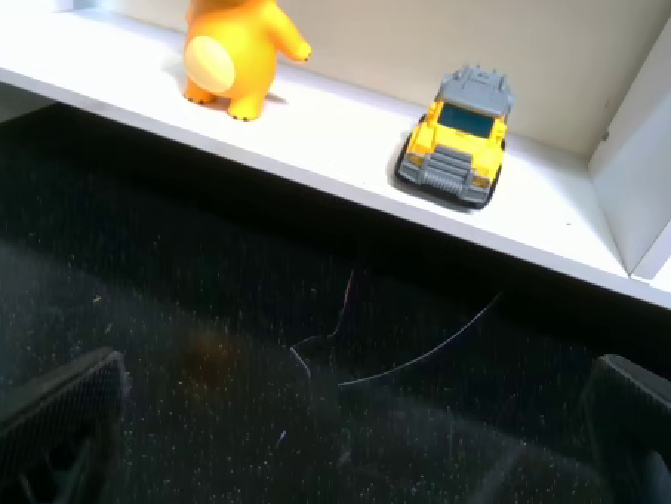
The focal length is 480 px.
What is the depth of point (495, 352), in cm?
34.4
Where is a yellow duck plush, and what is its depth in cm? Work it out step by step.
Position in the image: (243, 30)
Edge pixels: (185, 45), (308, 45)
Size in pixels = 308 - 185 = 123 px
Real size ≈ 8.3 cm
Depth = focal length · real size / size in pixels = 480 · 8.3 / 123 = 32.4 cm
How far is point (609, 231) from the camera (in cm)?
32.2
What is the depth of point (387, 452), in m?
0.26
